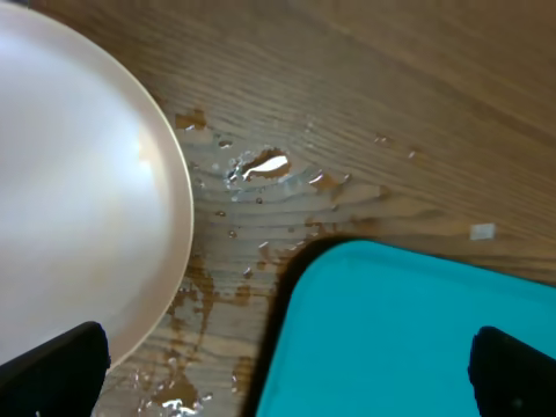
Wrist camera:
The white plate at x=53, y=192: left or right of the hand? The answer is left.
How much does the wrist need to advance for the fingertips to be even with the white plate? 10.4 cm ahead.
